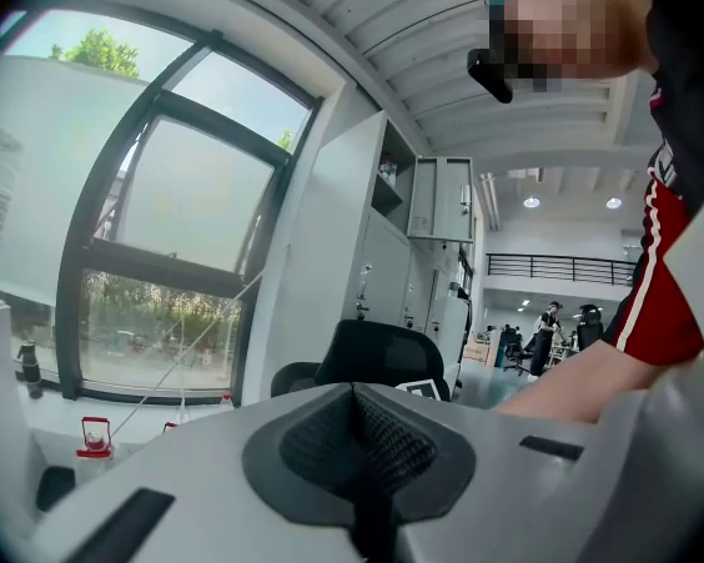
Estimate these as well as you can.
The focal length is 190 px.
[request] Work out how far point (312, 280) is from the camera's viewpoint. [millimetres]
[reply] 637 mm.
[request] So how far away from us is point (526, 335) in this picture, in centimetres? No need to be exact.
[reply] 421 cm.
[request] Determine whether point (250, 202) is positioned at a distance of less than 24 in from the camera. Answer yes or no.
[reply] No.
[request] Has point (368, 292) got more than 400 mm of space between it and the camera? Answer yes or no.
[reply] Yes.
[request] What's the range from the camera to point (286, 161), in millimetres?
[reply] 1082 mm.
